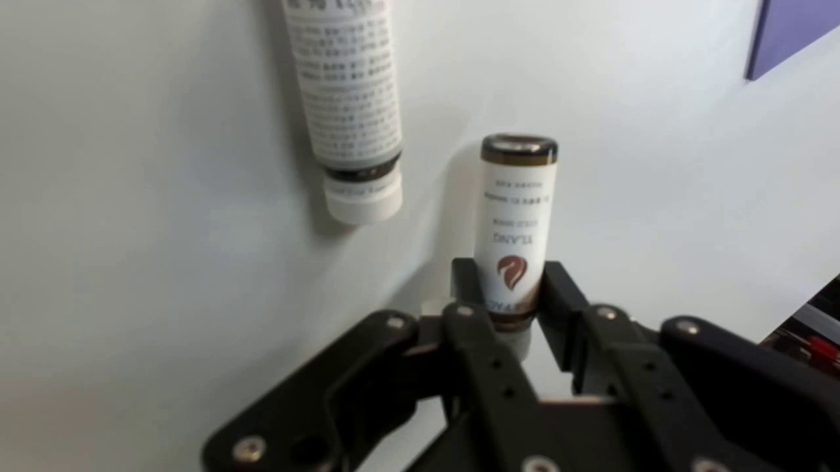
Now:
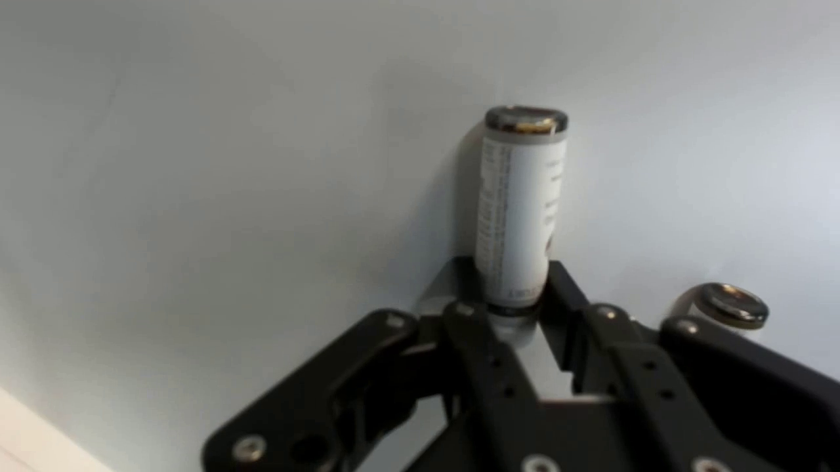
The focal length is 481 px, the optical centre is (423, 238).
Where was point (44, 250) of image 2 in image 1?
out of view
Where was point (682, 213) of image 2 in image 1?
[498, 43]
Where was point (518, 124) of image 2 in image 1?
moved
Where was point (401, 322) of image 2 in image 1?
on the gripper
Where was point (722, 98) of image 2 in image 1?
out of view
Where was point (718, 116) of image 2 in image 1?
out of view
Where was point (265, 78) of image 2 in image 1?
out of view
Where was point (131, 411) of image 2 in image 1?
out of view
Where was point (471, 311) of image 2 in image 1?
on the gripper
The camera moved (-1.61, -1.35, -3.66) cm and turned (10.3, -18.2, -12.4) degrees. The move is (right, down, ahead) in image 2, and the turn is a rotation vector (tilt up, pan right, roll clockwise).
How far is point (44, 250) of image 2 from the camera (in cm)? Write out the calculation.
Match in image 1: out of view, so can't triangulate
Estimated depth ~ 15.3 cm
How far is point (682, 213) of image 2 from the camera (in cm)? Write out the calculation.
Match in image 1: (498, 43)
Lens distortion: small
With the camera's turn undone = (498, 43) rotated by (-10.3, 18.2, 12.4) degrees = (694, 160)
Parallax in y = 160 - 213 = -53 px
Pixels from centre = 160 - 238 = -78 px
Depth = (focal length * move down - pixels from centre * move ahead) / parallax = (481 * (-1.35) - (-78) * (-3.66)) / (-53) = (-649.35 - 285.48) / (-53) = -934.83 / (-53) = 17.6 cm
